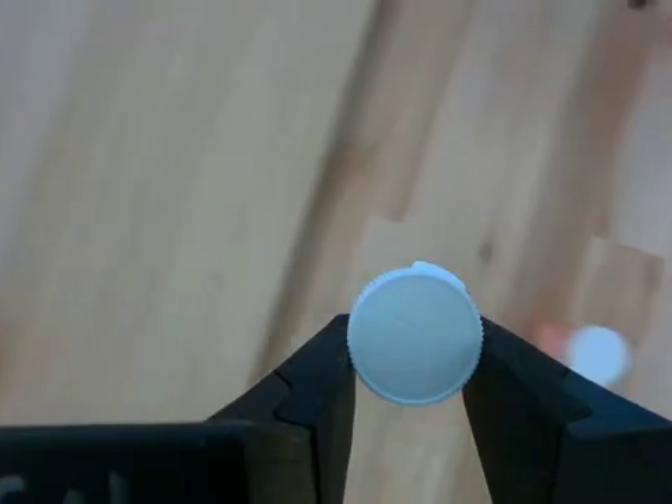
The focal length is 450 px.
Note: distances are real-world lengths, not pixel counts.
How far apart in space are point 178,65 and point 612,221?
259 mm

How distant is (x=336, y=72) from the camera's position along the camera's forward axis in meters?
0.233

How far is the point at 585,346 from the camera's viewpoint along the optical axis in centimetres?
19.9

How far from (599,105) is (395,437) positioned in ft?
0.766

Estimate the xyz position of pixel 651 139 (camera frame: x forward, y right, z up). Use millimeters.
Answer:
(259, 189, 68)

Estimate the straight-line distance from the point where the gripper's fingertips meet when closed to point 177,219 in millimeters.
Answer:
164

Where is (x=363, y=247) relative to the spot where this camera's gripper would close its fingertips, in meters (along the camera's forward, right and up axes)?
(0.164, 0.000, 0.023)

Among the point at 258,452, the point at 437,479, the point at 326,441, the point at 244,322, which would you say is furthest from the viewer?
the point at 437,479

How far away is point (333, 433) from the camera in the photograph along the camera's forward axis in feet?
0.239

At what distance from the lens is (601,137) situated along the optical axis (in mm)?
262

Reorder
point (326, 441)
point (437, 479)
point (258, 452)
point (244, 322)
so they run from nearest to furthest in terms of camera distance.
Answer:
point (258, 452), point (326, 441), point (244, 322), point (437, 479)

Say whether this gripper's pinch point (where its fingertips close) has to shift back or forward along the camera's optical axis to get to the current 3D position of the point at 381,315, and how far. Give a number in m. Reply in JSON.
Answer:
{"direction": "back", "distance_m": 0.021}

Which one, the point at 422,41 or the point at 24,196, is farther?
the point at 422,41

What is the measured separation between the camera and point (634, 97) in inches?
10.30

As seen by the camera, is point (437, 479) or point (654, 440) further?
point (437, 479)

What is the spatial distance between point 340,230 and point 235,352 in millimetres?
94

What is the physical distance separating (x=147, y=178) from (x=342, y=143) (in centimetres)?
11.2

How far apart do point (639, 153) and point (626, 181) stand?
0.062 ft

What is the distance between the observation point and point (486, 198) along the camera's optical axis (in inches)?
10.52

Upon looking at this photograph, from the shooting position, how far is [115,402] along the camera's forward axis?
0.234 metres

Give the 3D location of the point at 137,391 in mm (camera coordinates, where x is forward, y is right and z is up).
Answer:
(233, -100, -70)

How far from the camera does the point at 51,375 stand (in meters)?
0.238

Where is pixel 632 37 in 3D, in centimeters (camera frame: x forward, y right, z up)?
(26.4, 18.0, 13.1)

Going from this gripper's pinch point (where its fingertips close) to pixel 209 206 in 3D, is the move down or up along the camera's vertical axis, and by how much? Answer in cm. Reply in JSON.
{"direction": "up", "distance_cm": 4.3}

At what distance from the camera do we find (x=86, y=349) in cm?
23.7

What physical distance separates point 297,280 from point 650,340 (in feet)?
0.693

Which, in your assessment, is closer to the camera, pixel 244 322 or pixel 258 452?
pixel 258 452
